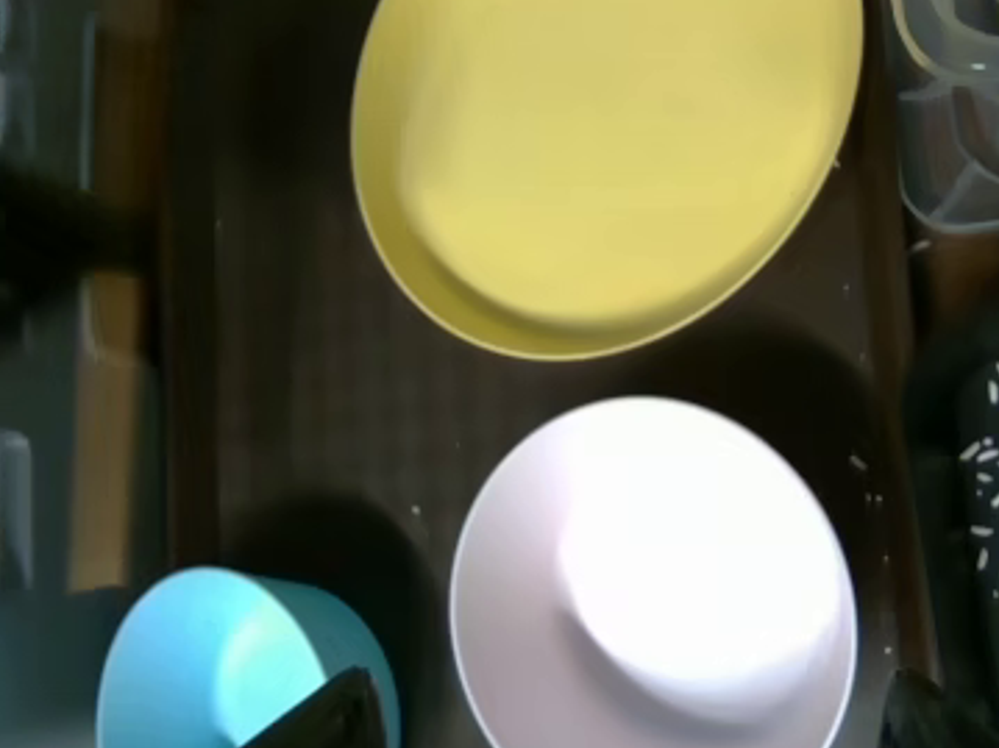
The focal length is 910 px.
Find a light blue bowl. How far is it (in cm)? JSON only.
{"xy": [235, 643], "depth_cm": 36.1}
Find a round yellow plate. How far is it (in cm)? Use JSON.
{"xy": [602, 107], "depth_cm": 30.9}
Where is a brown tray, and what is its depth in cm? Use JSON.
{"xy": [346, 418], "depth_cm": 35.1}
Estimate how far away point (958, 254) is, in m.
0.258
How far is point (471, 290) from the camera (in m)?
0.325
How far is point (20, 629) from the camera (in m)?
0.340
